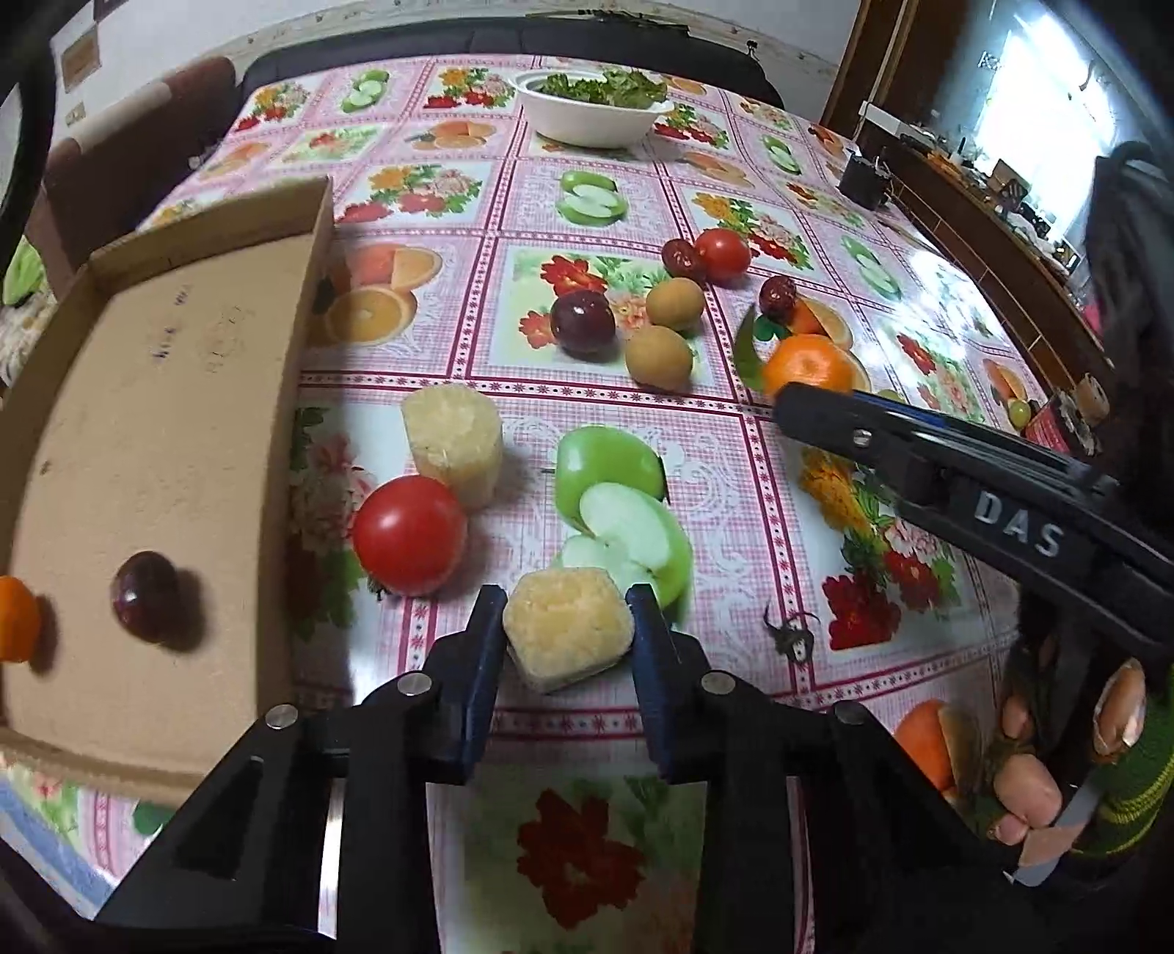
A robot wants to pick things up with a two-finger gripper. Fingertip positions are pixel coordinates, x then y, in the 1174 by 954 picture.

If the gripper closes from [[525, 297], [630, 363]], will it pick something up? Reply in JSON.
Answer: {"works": false, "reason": "blocked"}

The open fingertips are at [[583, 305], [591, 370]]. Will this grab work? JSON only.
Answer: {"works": true}

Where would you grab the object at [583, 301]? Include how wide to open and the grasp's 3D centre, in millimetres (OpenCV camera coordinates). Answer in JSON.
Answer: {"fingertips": [[525, 331], [630, 332]], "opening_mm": 46, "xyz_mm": [6, -64, 188]}

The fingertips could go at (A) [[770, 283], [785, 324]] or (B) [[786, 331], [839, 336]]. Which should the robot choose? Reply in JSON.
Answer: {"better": "A", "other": "misses"}

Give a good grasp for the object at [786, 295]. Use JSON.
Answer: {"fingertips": [[748, 291], [801, 308]]}

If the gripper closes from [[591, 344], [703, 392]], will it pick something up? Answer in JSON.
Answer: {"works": false, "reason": "blocked"}

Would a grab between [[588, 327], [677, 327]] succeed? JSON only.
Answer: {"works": false, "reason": "misses"}

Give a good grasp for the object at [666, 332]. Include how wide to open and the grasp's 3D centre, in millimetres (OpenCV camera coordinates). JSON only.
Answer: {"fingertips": [[608, 377], [701, 373]], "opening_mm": 43, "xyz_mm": [38, -44, 180]}

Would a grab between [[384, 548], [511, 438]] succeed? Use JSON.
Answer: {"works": false, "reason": "finger_hits_object"}

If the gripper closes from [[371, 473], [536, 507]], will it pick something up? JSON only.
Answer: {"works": true}

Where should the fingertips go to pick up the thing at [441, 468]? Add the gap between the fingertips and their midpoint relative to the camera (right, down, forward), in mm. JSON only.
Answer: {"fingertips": [[368, 481], [515, 533]], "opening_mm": 52, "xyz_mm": [-40, 8, 137]}

